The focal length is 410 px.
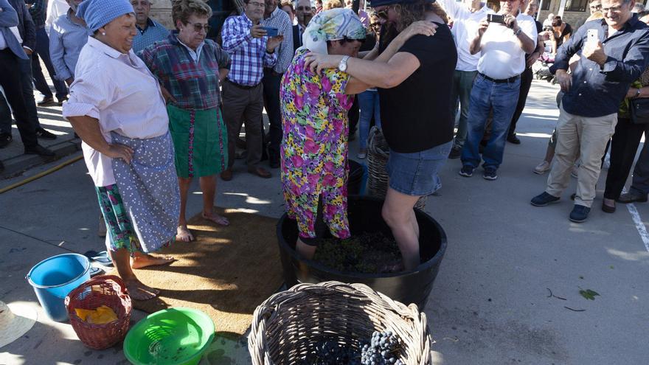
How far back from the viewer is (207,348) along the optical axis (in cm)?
231

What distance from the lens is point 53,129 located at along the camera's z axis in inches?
224

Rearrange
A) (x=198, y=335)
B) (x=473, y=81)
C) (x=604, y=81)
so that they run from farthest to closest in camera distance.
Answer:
(x=473, y=81), (x=604, y=81), (x=198, y=335)

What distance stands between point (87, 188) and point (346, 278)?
10.7ft

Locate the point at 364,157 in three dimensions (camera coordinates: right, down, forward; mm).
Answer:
(517, -322, 5266)

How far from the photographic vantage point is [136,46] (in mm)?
3383

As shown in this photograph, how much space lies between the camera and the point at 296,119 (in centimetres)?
218

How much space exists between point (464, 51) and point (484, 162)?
138 centimetres

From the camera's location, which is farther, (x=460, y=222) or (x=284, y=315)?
(x=460, y=222)

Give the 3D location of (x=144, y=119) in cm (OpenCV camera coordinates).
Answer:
(-102, -36, 233)

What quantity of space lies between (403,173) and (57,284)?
220cm

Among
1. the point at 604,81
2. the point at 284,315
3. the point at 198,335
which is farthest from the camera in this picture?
the point at 604,81

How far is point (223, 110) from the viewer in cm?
435

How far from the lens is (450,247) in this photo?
3.44 m

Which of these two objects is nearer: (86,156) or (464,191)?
(86,156)

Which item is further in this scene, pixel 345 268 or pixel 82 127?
pixel 345 268

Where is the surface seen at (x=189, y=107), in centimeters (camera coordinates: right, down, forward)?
(-101, -56, 304)

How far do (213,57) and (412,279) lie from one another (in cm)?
217

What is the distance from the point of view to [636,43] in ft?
10.6

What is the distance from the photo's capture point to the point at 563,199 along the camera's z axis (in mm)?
4320

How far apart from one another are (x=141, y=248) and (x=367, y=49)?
3.03 meters

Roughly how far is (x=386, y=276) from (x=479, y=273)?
122cm

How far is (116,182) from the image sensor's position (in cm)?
237
